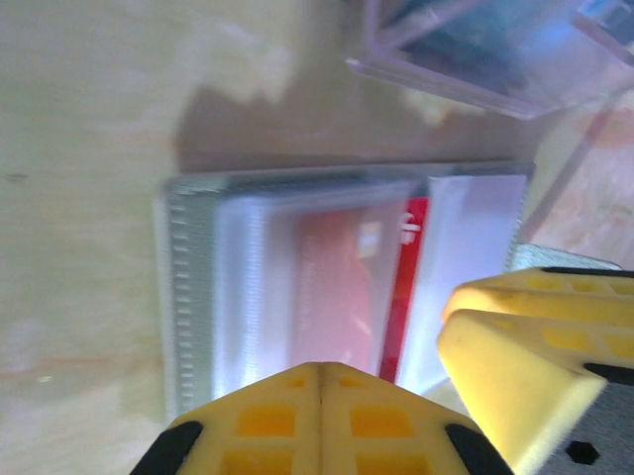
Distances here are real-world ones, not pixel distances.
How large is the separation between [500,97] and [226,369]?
0.414 feet

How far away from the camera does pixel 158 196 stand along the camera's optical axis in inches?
3.24

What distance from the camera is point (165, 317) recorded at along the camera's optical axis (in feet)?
0.30

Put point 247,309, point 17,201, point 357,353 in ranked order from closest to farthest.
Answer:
point 17,201 → point 247,309 → point 357,353

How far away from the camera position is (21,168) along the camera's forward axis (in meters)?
0.07

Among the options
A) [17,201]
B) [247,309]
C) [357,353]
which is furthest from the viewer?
[357,353]

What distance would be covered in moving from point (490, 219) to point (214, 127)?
123 millimetres

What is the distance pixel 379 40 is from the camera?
0.09 meters

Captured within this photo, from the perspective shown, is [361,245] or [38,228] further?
[361,245]

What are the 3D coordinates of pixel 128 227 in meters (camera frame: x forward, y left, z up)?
(0.081, 0.039, 0.002)

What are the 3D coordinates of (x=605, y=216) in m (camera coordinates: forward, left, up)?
(0.272, -0.204, 0.015)

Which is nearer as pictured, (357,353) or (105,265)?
(105,265)

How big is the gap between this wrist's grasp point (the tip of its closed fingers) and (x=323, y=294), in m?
0.02

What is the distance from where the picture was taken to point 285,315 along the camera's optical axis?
98mm

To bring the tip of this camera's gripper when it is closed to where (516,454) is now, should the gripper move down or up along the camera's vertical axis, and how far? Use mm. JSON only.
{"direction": "down", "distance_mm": 21}

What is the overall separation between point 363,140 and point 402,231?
3.1 cm

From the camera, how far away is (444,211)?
0.14m

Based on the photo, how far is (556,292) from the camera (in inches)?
4.61

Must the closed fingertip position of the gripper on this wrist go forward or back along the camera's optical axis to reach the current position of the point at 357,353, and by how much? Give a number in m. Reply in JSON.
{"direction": "forward", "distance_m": 0.029}

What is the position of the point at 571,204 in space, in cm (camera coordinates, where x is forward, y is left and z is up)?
(22.5, -14.8, 1.9)

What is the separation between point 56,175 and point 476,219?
139 millimetres

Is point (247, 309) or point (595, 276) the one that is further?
point (595, 276)

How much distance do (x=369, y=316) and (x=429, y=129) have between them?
64mm

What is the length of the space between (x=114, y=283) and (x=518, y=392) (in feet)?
0.31

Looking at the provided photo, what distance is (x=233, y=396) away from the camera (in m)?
0.07

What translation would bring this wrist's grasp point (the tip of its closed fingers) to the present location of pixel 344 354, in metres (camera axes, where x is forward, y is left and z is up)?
(0.024, -0.007, -0.006)

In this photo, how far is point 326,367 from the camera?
0.283 feet
